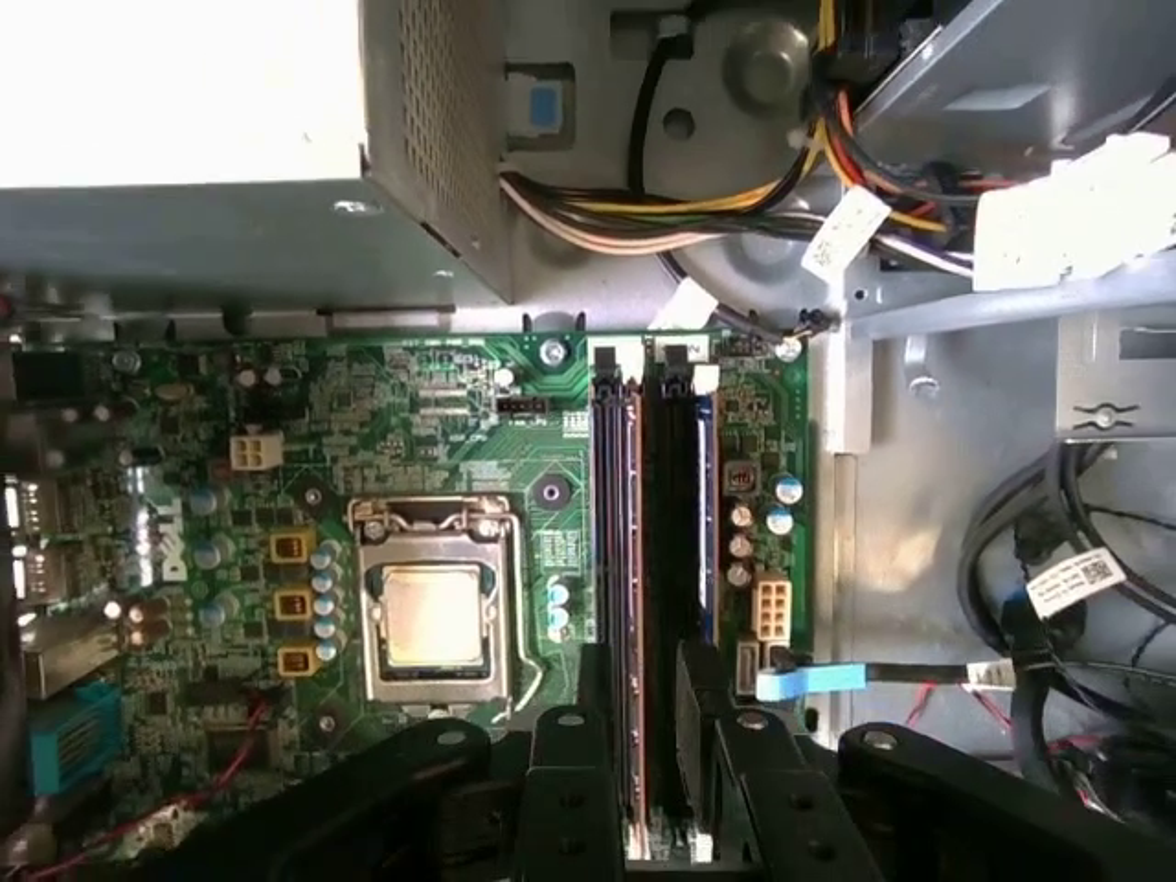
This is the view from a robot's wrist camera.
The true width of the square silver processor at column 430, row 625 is 31 mm.
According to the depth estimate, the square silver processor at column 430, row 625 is 227 mm from the camera.
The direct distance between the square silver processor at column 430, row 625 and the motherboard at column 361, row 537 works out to 35 mm.
